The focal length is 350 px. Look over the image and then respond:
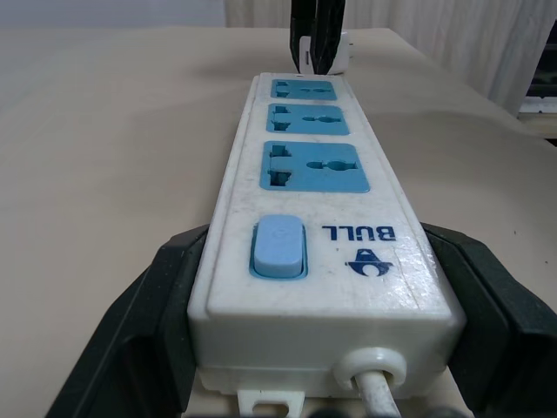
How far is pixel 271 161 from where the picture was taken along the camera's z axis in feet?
0.382

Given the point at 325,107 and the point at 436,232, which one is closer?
the point at 436,232

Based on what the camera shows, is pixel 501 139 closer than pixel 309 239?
No

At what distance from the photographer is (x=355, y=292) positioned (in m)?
0.072

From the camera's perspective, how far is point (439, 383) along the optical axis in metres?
0.086

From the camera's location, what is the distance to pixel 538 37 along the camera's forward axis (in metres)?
1.130

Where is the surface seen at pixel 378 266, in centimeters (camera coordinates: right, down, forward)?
(2.2, 1.3, 7.7)

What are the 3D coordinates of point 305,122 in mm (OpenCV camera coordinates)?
(11, -37, 145)

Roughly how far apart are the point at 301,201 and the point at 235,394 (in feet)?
0.172

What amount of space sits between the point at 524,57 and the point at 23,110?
57.70 inches

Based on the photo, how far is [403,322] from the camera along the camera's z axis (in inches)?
2.66

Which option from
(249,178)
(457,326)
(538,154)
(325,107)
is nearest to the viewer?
(457,326)

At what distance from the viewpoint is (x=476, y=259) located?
71 mm

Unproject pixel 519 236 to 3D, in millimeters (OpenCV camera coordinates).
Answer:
(98, 11, 139)

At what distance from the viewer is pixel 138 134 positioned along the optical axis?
0.736ft

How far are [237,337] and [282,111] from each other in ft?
0.384

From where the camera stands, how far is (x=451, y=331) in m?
0.068

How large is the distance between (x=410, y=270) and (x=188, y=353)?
0.167ft

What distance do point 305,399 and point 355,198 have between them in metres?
0.054

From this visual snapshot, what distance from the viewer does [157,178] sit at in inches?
7.03

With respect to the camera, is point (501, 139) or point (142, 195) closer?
point (142, 195)

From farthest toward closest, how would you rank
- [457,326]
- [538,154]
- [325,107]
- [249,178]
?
[538,154] > [325,107] > [249,178] > [457,326]
